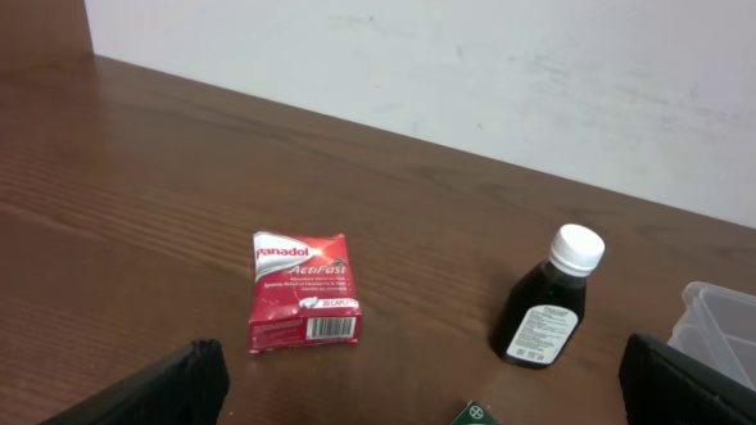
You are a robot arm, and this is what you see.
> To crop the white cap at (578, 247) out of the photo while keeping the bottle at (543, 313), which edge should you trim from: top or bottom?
top
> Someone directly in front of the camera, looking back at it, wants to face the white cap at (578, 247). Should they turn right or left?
left
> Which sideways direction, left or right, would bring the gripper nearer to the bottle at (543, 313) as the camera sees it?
right
